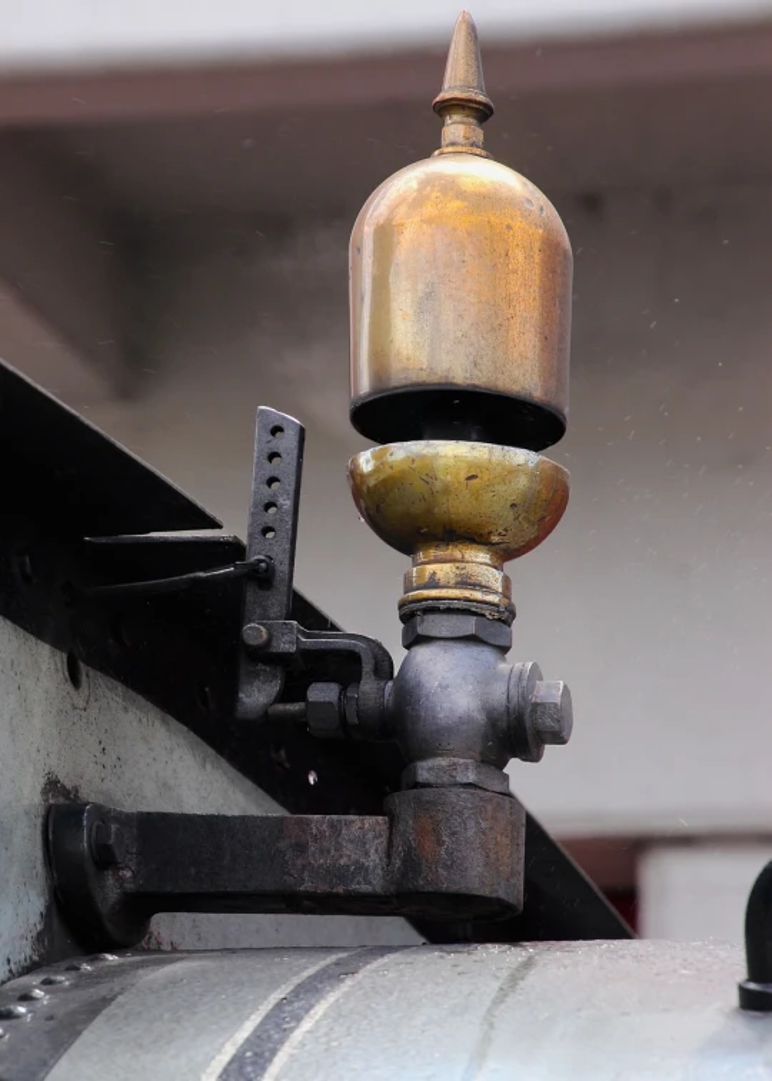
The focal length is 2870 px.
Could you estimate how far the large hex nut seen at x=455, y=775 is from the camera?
Close to 1.61 metres.

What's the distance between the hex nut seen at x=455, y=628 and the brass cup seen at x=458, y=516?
About 0.06 metres.

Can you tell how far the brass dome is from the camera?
The camera is 1.66 metres from the brass dome.

